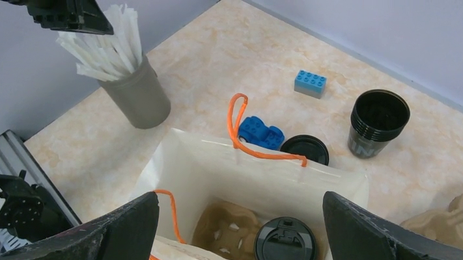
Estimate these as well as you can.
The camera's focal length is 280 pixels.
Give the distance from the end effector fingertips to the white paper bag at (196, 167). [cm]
24.4 centimetres.
